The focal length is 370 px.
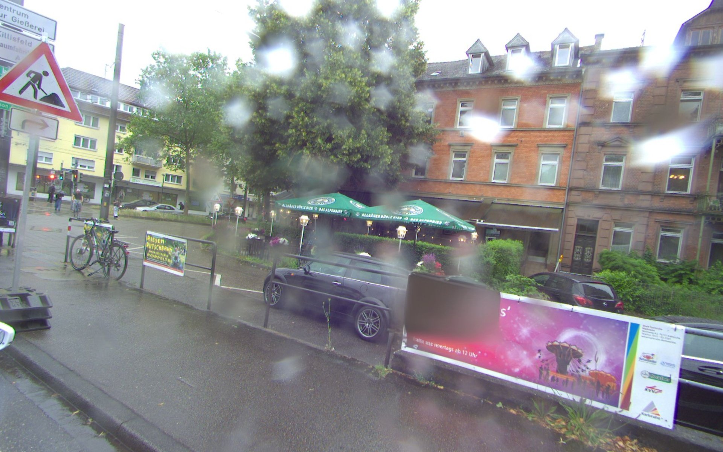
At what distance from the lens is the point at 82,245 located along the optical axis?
7.59 metres

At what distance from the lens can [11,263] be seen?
31.8 ft

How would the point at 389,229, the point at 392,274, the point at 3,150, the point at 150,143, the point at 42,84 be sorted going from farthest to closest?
the point at 150,143 > the point at 389,229 > the point at 3,150 > the point at 392,274 > the point at 42,84

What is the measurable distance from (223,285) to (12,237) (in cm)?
587

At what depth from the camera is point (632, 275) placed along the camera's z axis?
15.0 meters

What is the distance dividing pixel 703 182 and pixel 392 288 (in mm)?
21488

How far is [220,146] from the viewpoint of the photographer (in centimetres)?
2529

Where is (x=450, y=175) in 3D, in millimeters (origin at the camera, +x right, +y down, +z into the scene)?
(6072, -4027, 25748)

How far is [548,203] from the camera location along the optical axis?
74.3ft

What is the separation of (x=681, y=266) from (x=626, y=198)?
168 inches

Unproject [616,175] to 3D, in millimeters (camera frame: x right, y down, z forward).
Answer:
(14747, -3380, 21647)

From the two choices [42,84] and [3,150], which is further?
[3,150]

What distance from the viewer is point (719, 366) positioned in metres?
4.29

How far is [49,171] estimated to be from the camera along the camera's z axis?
43419 millimetres

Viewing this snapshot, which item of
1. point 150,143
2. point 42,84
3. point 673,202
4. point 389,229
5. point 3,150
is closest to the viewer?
point 42,84

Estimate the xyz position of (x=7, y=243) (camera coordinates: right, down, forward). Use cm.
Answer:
(-960, 20, 1004)

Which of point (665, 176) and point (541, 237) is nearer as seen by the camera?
point (665, 176)

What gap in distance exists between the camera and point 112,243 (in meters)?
7.41

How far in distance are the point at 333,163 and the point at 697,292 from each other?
59.1ft

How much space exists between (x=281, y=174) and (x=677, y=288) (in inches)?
794

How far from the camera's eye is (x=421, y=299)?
7.21m

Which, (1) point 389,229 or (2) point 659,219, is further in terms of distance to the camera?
(1) point 389,229

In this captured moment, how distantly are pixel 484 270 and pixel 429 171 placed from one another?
1561cm
